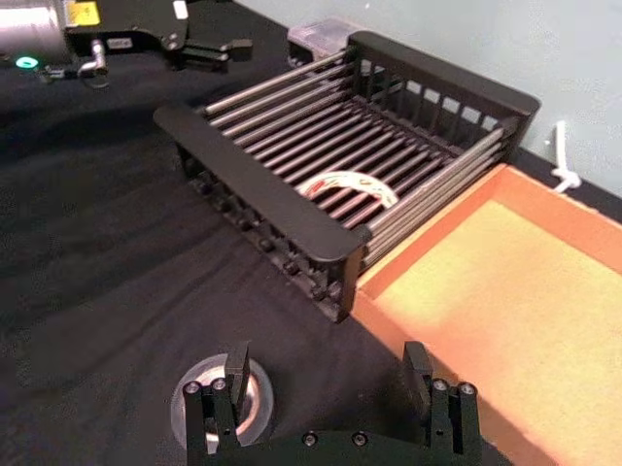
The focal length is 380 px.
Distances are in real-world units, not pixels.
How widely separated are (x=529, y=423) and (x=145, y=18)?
1.389 ft

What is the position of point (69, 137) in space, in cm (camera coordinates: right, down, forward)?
(-28.5, -11.9, 44.3)

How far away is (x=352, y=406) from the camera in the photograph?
247 mm

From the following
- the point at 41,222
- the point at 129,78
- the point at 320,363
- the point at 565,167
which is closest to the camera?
the point at 320,363

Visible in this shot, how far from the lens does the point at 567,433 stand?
0.23 m

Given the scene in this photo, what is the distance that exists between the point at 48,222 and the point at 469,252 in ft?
1.26

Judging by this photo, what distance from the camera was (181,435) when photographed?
215 millimetres

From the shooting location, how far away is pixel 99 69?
326 millimetres

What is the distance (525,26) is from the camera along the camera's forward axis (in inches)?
15.07

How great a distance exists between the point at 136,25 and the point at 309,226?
9.64 inches

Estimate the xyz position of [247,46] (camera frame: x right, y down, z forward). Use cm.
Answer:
(-5.9, -17.2, 33.9)

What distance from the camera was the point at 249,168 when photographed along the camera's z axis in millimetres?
269

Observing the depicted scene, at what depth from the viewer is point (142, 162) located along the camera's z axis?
0.41 m

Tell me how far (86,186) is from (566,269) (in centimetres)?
45.4

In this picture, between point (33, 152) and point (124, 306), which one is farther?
point (33, 152)

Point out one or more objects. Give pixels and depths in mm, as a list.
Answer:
- silver tape (260, 392): 229 mm

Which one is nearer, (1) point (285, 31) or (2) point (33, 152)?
(2) point (33, 152)

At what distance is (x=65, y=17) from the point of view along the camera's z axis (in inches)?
12.15
